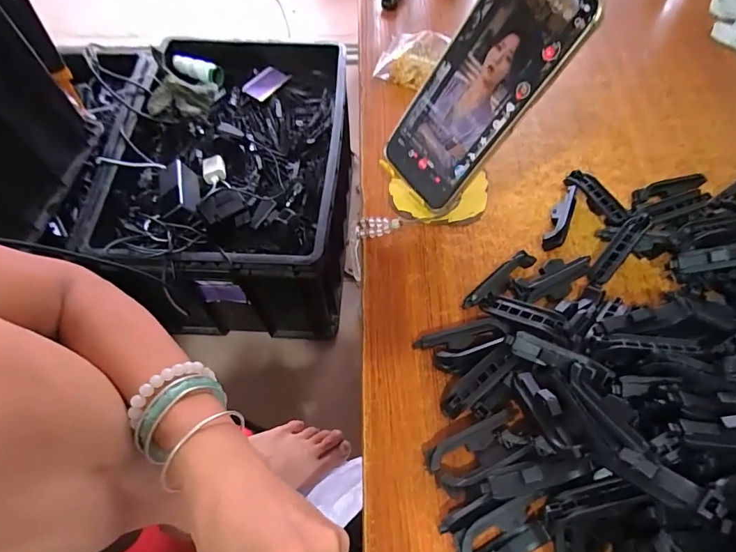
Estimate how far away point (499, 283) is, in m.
0.347
